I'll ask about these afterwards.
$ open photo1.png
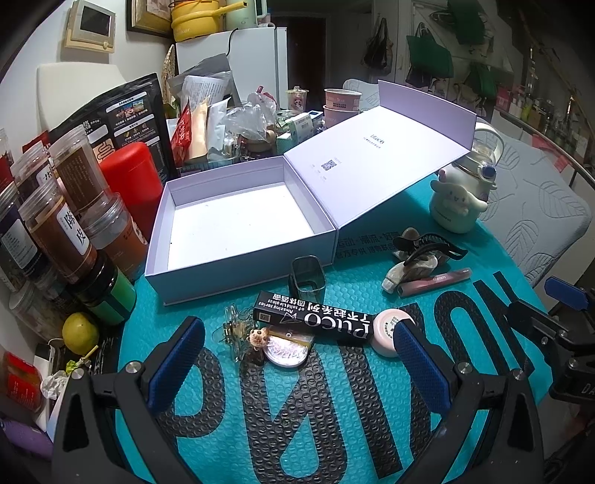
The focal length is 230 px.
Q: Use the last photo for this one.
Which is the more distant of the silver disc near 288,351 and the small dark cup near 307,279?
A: The small dark cup.
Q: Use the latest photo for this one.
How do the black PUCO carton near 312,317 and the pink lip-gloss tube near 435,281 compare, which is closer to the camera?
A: The black PUCO carton.
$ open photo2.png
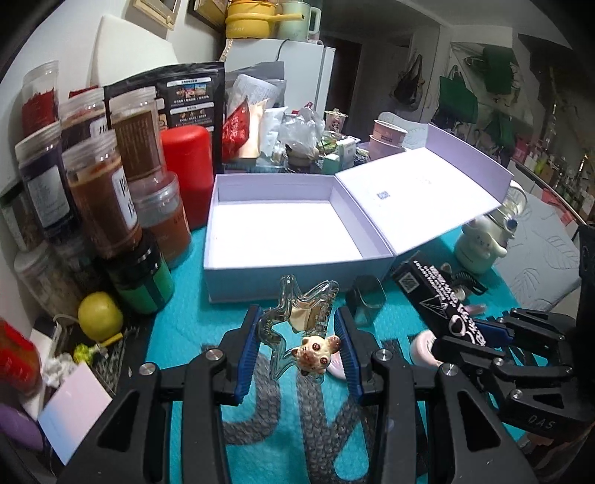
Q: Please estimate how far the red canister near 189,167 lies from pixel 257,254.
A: 0.157 m.
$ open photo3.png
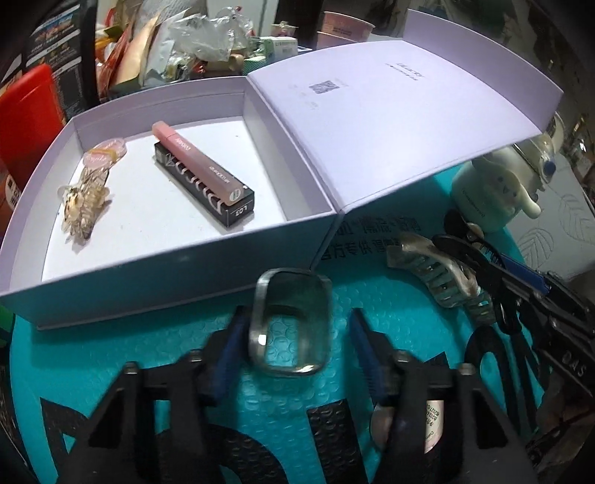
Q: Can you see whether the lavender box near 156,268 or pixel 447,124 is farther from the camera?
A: Pixel 447,124.
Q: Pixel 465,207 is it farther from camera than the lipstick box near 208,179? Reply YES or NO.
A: YES.
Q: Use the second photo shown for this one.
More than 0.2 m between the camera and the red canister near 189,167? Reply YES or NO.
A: YES.
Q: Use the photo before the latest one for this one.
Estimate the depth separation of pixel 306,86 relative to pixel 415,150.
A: 0.471 m.
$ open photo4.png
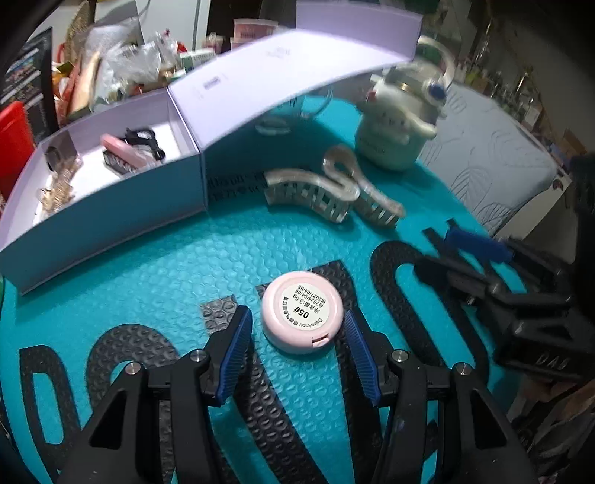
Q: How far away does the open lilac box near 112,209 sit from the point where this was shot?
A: 0.121 m.
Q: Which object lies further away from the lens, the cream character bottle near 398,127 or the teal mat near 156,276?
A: The cream character bottle.
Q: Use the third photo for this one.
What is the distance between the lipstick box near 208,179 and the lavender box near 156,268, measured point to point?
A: 0.079 m.
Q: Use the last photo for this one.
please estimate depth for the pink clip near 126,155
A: 0.168 m.
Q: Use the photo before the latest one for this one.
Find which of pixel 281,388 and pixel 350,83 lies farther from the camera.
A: Pixel 350,83.
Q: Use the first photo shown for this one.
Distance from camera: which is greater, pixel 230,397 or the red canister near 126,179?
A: The red canister near 126,179.
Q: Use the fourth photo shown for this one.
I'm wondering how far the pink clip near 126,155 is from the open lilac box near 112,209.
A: 0.091 m.
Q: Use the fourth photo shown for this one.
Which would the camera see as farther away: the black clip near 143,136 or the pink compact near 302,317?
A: The black clip.
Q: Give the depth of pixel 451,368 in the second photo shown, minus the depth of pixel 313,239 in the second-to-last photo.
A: -0.049 m.
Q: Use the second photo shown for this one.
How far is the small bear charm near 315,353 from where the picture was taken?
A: 0.098 m.
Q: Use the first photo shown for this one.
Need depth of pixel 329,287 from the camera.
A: 0.267 m.
